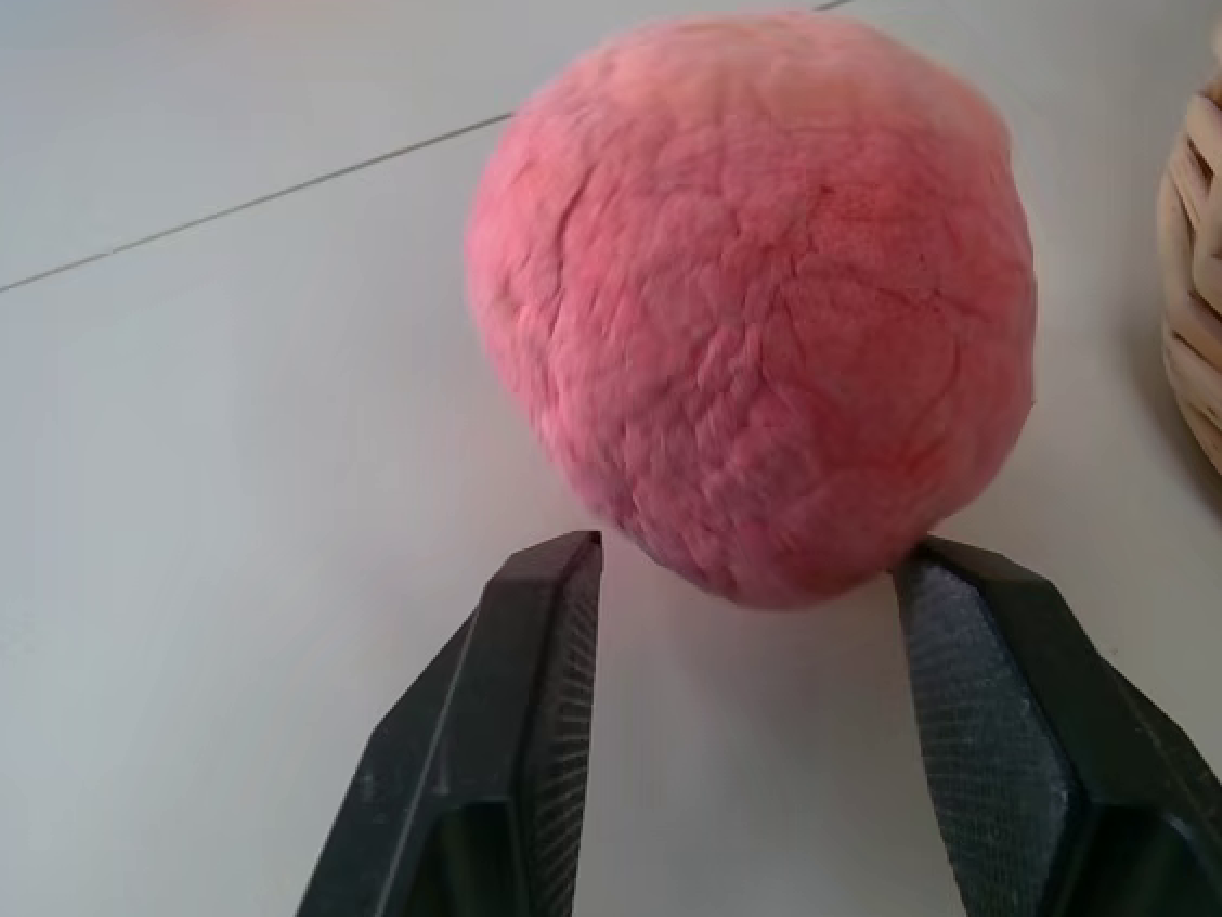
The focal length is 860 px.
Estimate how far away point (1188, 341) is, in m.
0.12
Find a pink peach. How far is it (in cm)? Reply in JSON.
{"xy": [755, 300], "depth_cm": 7.6}
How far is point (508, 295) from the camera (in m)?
0.09
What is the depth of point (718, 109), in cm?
8.2
